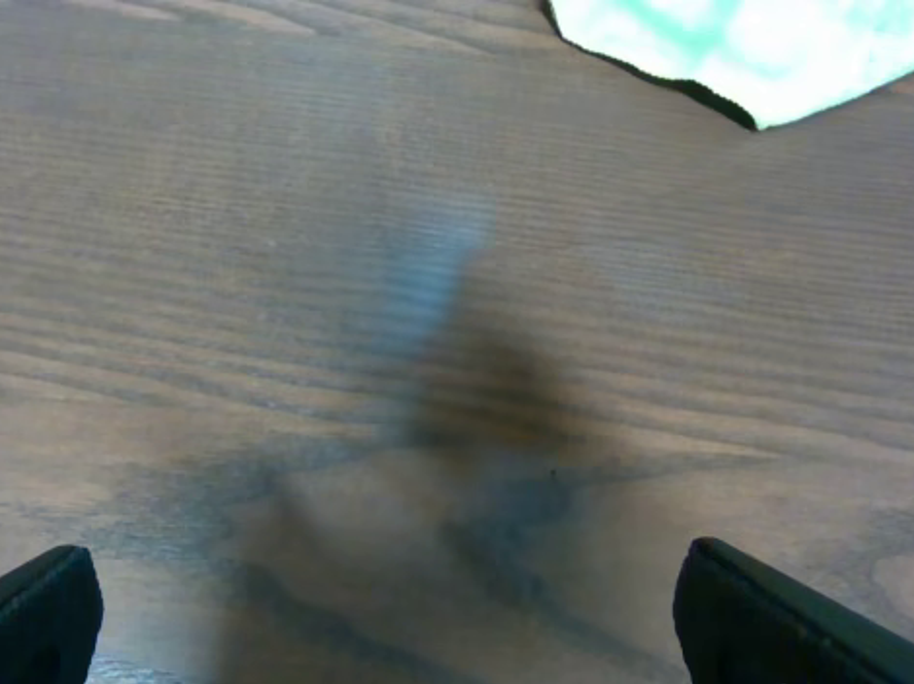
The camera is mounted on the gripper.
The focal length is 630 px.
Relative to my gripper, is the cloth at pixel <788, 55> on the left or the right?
right
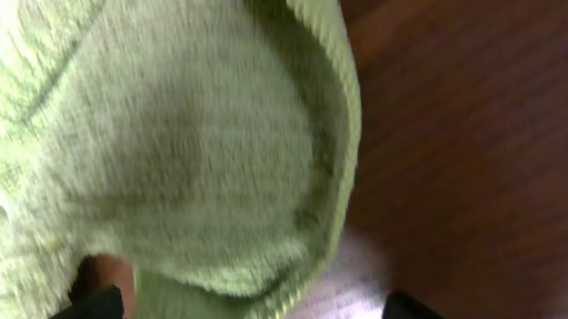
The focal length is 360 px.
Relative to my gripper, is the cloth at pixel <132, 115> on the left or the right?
left
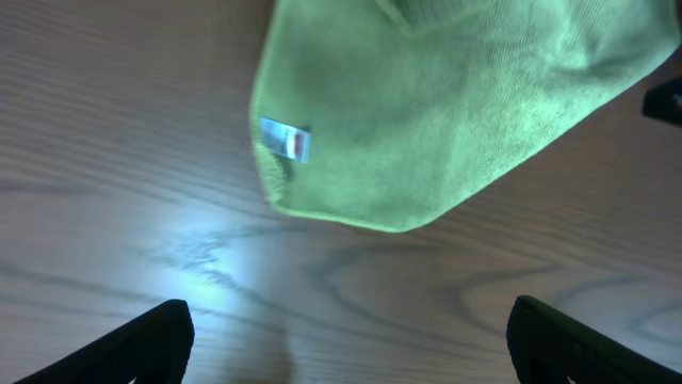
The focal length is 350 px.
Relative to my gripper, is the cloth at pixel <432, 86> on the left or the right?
right
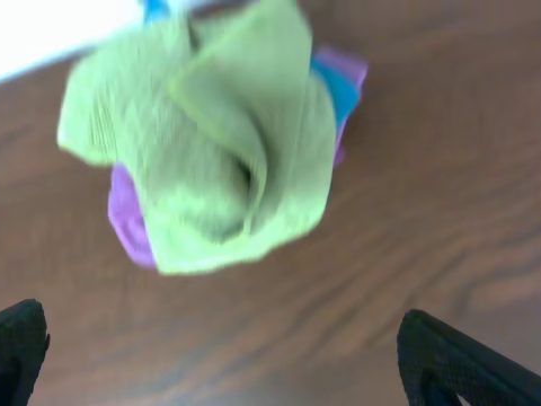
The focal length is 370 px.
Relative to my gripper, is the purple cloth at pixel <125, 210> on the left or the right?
left
